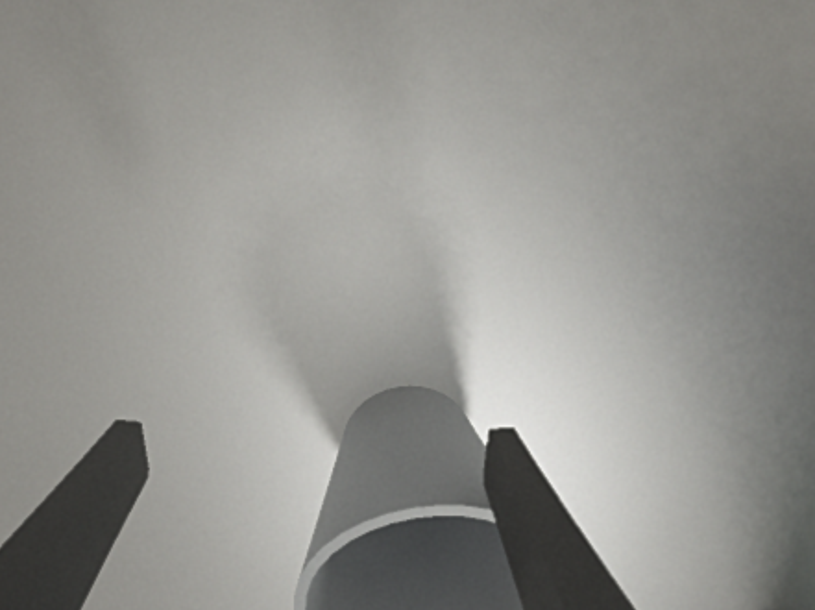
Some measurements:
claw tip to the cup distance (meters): 0.086
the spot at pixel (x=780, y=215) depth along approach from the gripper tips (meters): 0.080
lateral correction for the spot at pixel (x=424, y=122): right
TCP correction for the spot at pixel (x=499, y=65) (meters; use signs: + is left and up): [-0.059, 0.094]
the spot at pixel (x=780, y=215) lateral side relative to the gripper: right
